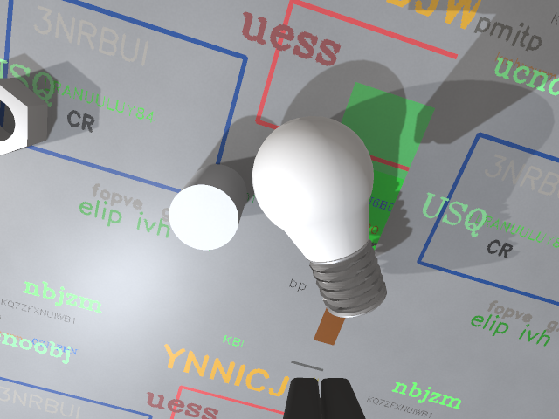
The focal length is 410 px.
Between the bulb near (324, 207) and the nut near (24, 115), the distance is 11.6 centimeters.
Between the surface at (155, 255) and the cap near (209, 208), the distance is 5.6 centimeters.
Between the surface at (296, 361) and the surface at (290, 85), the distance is 13.1 centimeters.
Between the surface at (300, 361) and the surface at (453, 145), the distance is 12.3 centimeters.
